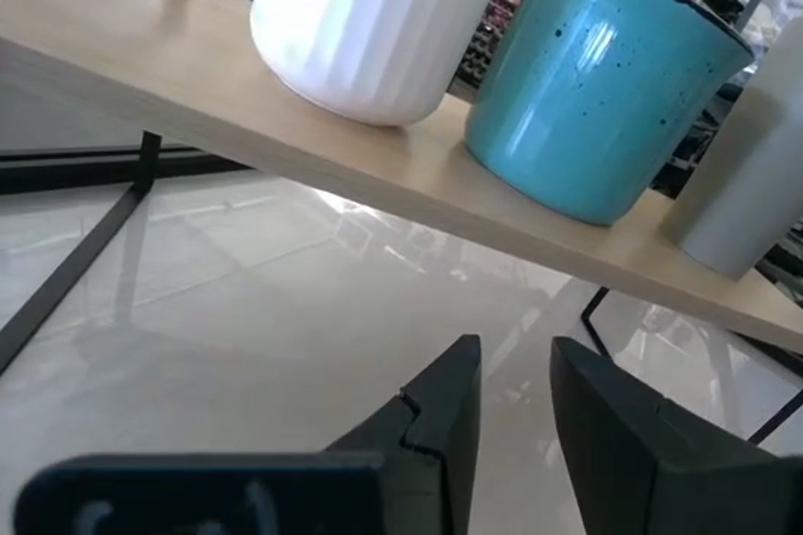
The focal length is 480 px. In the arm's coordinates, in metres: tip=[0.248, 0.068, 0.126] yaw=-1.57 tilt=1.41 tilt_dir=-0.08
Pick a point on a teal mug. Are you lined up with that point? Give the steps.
Teal mug: at (610, 69)
Spot straight below the gripper: below the image
Gap right in the image ≈ 0.023 m
Gap up in the image ≈ 0.132 m
Image right, in the arm's axes = (cos(yaw), sin(yaw)) = (cos(-1.57), sin(-1.57)) = (0.001, -1.000)
Image up, in the arm's axes = (-sin(yaw), cos(yaw)) = (1.000, 0.001)
Move = gap right × image right + gap up × image up = 0.023 × (0.001, -1.000) + 0.132 × (1.000, 0.001) = (0.132, -0.023) m
Goal = tip + move = (0.248, 0.068) + (0.132, -0.023) = (0.380, 0.045) m
Length of the move = √(0.132² + (-0.023)²) = 0.134 m
Lined up (within 0.02 m)? 0.134 ≥ 0.02, so no
